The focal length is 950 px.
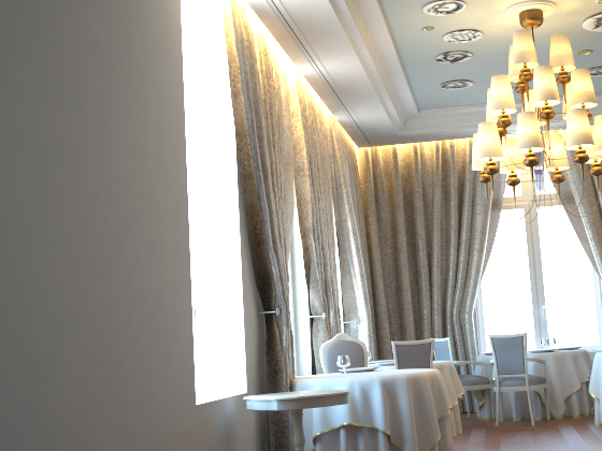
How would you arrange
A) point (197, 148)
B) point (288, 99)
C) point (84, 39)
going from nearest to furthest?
point (84, 39) < point (197, 148) < point (288, 99)

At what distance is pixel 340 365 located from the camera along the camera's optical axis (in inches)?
353

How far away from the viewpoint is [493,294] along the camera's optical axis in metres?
20.6

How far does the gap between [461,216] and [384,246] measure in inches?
49.7

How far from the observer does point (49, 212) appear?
472 centimetres

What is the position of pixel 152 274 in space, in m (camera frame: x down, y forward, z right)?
(0.30, 6.03, -0.93)

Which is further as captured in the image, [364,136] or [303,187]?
[364,136]

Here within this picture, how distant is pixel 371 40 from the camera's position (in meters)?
9.91

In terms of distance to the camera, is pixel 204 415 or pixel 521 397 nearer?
pixel 204 415

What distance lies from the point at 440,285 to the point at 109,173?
361 inches

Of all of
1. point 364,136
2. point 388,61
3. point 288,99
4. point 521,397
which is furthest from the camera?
point 364,136

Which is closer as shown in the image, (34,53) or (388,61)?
(34,53)

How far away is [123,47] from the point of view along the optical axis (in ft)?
19.2

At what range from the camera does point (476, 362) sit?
12335 millimetres

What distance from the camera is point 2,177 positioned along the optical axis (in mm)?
4298

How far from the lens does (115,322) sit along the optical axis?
541cm

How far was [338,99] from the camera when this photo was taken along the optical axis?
1157 centimetres

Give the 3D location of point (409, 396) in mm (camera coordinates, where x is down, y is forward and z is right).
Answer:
(1470, 8169, 929)

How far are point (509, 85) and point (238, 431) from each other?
412 centimetres

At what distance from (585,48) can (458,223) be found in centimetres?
399

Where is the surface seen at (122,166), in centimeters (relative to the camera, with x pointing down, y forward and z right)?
(-35, 568, -105)

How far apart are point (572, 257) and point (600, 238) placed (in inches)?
276

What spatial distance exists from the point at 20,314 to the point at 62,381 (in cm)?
52
